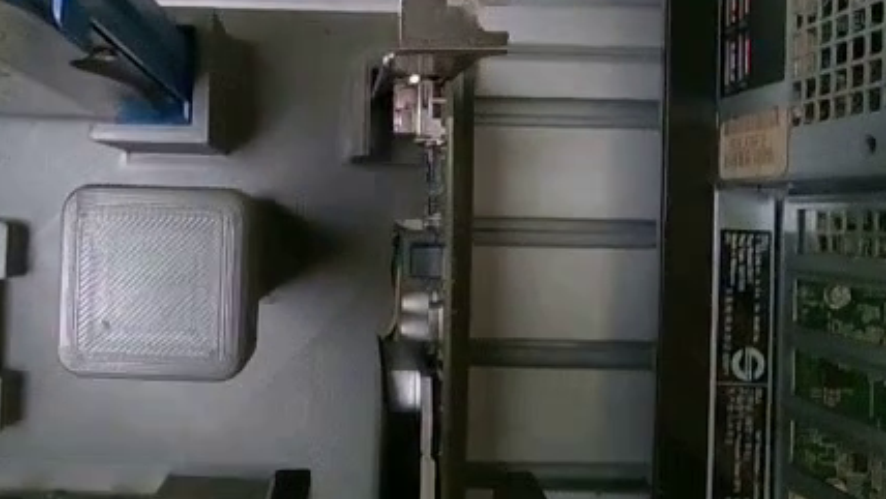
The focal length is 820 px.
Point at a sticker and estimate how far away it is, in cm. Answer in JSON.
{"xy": [752, 141], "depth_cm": 22.5}
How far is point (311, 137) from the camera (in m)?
0.26
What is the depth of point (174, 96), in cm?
22.3
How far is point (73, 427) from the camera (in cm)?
25.7
